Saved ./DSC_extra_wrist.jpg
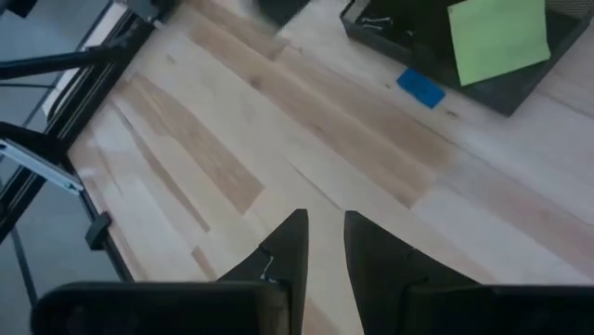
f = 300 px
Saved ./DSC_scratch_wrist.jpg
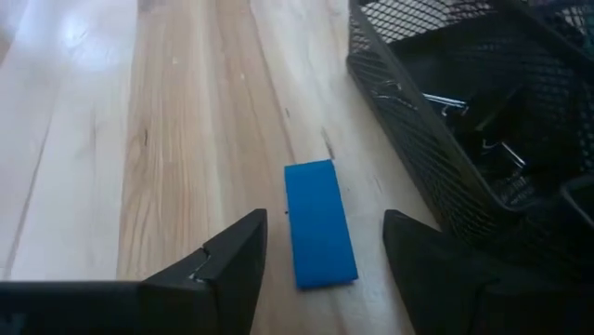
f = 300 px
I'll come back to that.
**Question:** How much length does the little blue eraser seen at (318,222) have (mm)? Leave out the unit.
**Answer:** 46

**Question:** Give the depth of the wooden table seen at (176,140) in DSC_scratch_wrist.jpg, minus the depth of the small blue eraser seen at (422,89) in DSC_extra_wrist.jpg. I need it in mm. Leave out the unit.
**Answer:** -181

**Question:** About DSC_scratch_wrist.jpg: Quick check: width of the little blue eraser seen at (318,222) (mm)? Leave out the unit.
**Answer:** 20

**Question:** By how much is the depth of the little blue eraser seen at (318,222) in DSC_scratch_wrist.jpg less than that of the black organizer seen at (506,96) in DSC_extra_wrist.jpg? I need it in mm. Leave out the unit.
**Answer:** 174

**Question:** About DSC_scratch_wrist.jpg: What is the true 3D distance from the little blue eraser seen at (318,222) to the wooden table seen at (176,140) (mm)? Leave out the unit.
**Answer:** 79

